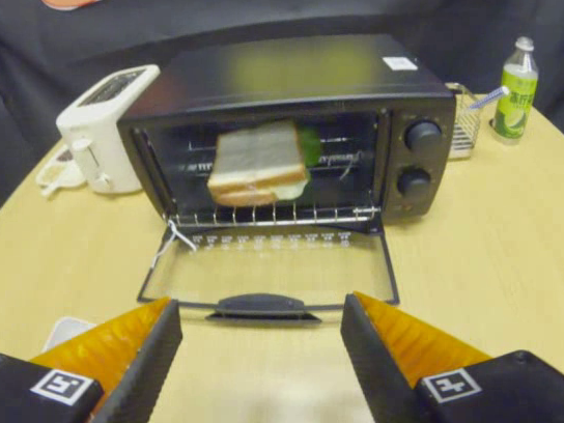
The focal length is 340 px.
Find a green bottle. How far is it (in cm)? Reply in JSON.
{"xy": [514, 93], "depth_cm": 39.4}
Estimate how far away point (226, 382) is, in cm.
24.6
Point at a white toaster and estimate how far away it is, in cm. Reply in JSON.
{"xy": [100, 130], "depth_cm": 41.4}
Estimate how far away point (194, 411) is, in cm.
22.1
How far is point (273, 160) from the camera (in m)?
0.33
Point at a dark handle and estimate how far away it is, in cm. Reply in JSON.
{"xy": [259, 306], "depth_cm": 27.5}
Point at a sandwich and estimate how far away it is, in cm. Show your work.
Position in the image: (259, 163)
Edge pixels: (209, 176), (304, 156)
Span in pixels = √((304 − 209)² + (176 − 156)²) = 97 px
Real span ≈ 9.6 cm
Depth = focal length × real span / span in pixels = 340 × 9.6 / 97 = 33.6 cm
